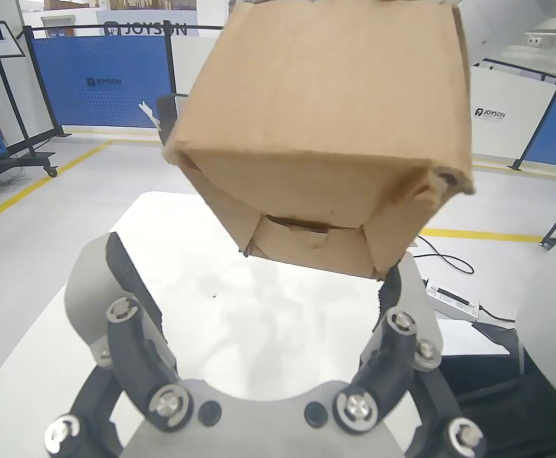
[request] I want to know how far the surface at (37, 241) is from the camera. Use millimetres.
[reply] 1317 millimetres
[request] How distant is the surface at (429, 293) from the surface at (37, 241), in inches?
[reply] 84.9 inches
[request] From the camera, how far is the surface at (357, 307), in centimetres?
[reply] 44.1 centimetres
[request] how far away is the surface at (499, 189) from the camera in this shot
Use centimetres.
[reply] 258.5 centimetres
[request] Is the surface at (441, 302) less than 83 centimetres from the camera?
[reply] no
